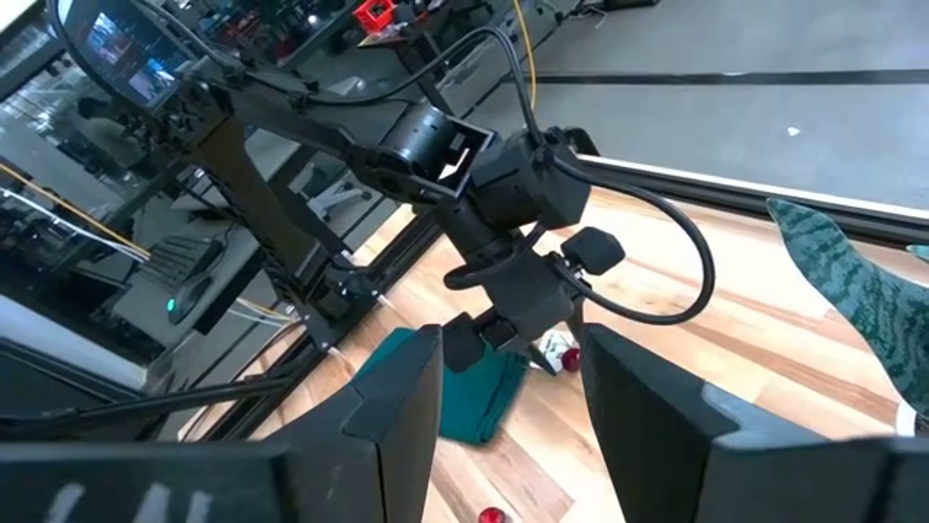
Would you say the dark green cloth at (x=479, y=391) is less than 1m from the gripper's fingertips? Yes or no? -> Yes.
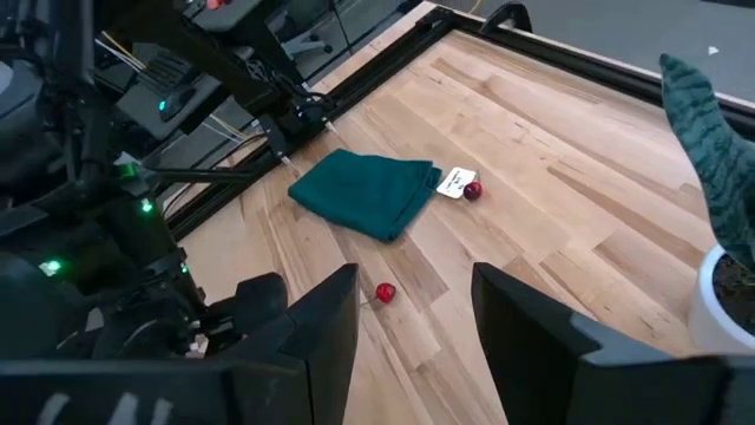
Would you say the small white tag at (x=460, y=177) is less than 0.6m from the gripper's fingertips? Yes or no? -> Yes.
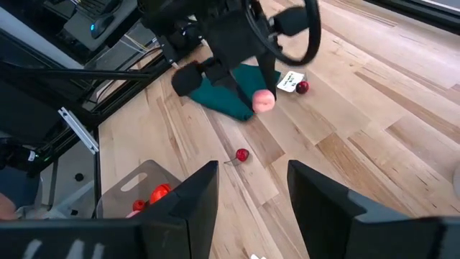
Would you say the green cloth at (x=214, y=97) is less than 0.3m from the gripper's fingertips? Yes or no? -> No.
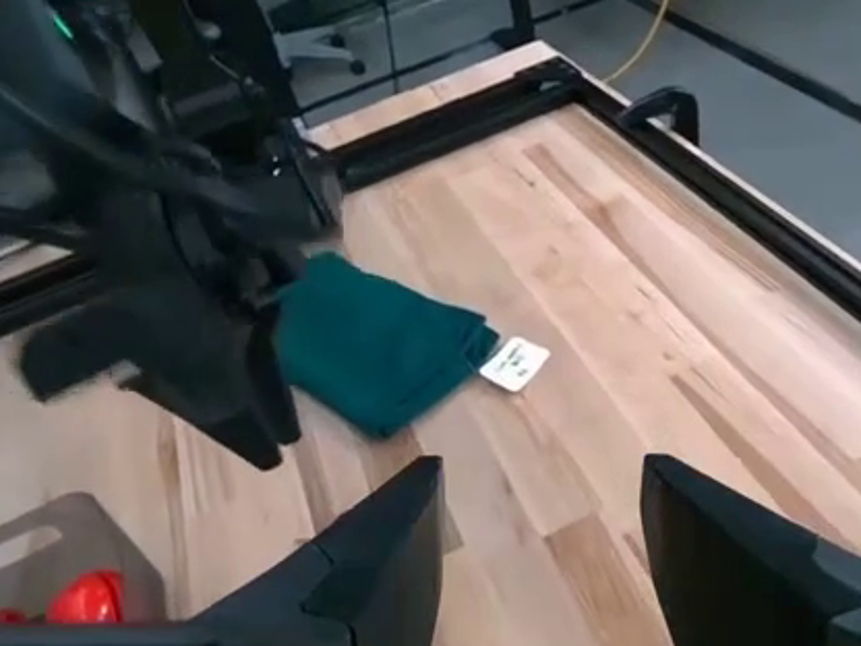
Would you say the small white tag at (x=514, y=365) is less than 0.75m from the gripper's fingertips? Yes or no? -> Yes.
